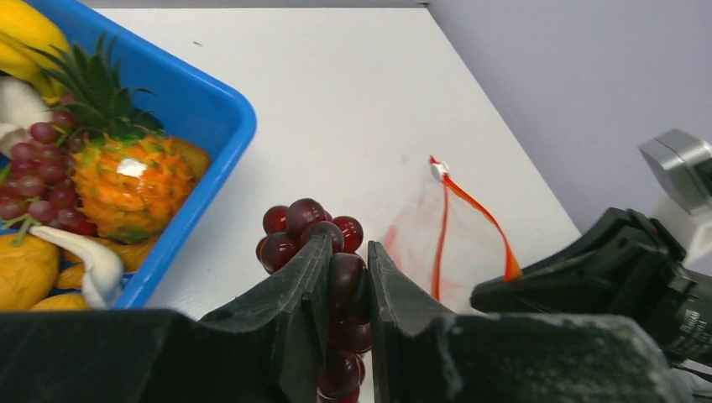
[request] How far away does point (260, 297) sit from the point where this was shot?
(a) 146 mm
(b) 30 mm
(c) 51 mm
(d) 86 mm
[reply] (d)
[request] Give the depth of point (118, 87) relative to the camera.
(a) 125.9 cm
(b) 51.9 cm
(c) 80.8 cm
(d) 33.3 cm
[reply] (d)
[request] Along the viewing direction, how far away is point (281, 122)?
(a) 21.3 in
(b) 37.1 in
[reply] (a)
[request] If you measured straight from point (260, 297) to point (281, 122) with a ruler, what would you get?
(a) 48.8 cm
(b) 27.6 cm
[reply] (a)
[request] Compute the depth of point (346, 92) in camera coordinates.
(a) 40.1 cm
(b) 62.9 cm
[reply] (b)
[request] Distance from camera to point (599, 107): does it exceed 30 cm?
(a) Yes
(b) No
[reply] (a)
